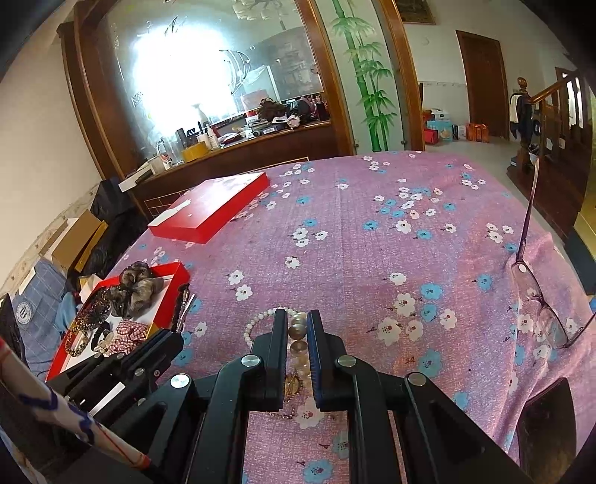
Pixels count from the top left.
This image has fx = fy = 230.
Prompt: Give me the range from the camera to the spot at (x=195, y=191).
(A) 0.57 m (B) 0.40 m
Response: A

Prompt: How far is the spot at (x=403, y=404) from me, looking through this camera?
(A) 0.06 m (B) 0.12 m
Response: A

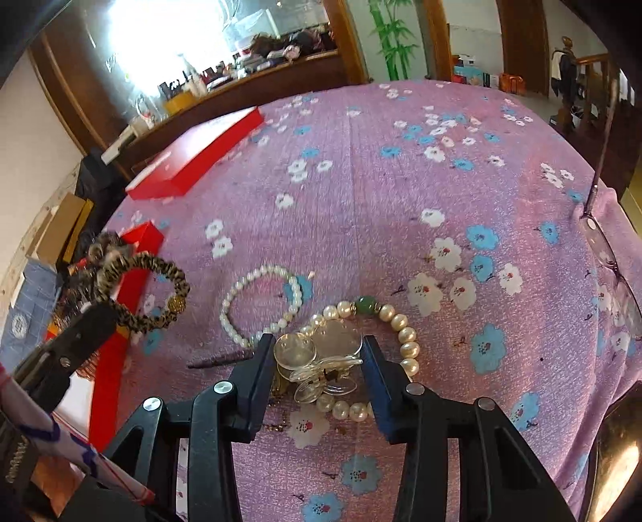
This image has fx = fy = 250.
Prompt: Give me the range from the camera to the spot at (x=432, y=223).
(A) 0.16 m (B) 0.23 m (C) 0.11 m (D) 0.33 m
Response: A

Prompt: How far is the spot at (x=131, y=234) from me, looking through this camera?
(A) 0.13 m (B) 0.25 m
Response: B

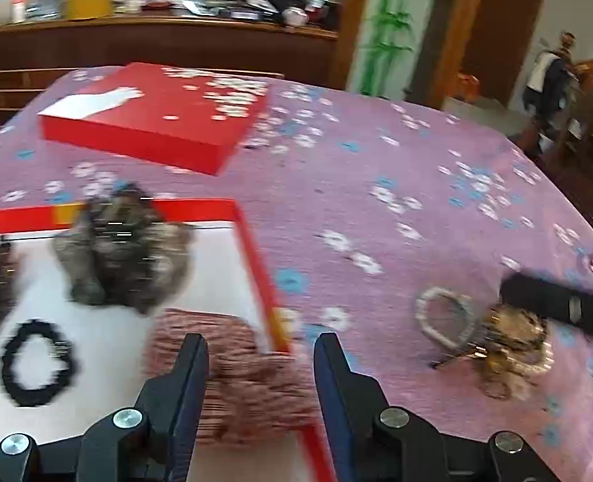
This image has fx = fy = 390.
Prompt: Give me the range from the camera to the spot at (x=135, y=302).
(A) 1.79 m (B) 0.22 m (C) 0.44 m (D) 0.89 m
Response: B

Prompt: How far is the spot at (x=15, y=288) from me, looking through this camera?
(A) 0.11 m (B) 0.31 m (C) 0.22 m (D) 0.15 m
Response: C

